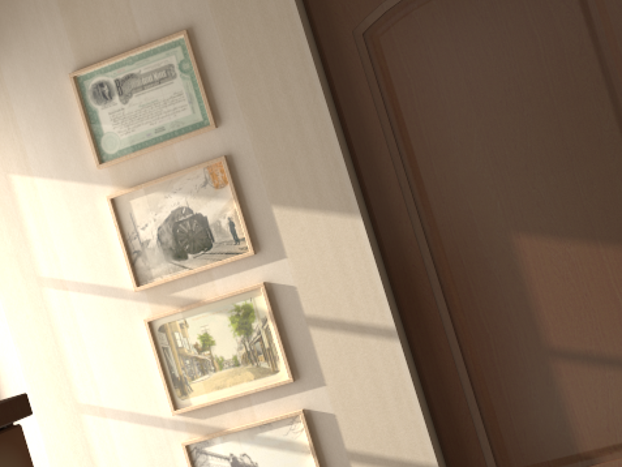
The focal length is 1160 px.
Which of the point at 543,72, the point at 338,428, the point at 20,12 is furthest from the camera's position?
the point at 20,12

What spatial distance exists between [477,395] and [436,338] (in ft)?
0.44

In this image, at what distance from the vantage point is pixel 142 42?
228 cm

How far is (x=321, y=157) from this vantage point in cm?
218

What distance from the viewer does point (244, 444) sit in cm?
227

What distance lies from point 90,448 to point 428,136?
94 cm

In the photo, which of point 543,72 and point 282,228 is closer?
point 543,72

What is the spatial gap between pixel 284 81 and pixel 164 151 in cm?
28

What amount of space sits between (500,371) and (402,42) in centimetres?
64

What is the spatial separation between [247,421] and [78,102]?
0.71 metres

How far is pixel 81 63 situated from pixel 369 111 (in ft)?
1.95

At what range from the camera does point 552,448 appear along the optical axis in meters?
2.12

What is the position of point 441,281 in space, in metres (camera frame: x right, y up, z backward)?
(0.25, -0.09, -2.17)

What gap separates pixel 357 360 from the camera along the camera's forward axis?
219cm

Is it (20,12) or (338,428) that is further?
(20,12)

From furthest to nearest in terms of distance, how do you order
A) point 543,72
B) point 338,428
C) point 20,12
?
point 20,12 → point 338,428 → point 543,72

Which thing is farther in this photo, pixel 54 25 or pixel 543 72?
pixel 54 25

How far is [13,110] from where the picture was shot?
2381mm

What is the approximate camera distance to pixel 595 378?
2.09m

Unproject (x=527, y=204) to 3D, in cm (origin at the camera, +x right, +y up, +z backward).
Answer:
(40, 5, -211)

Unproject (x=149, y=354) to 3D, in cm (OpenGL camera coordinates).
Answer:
(-32, -24, -232)

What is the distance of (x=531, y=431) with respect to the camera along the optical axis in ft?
7.00

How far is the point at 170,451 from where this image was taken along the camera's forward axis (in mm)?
2326
